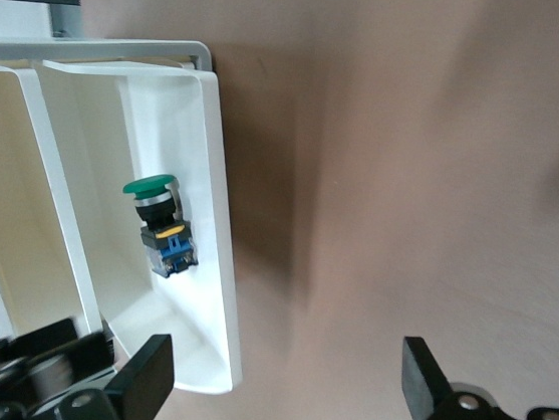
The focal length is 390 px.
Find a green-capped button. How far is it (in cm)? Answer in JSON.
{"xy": [150, 186], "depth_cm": 31.6}
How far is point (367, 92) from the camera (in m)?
0.25
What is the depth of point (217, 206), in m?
0.27
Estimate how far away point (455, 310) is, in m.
0.24
